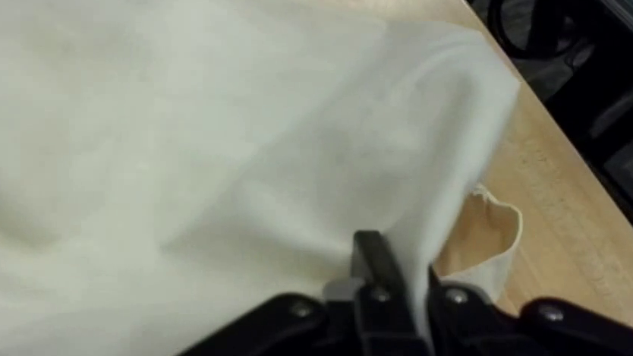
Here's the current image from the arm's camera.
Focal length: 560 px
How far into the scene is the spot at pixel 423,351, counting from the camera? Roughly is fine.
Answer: I'd say 10 cm.
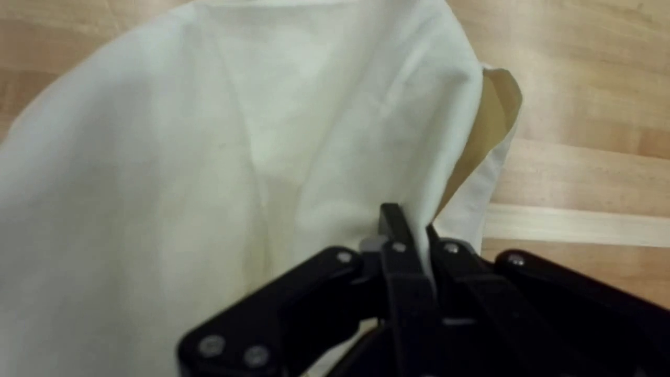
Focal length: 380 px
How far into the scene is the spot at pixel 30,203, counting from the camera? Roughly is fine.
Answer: I'd say 18 cm.
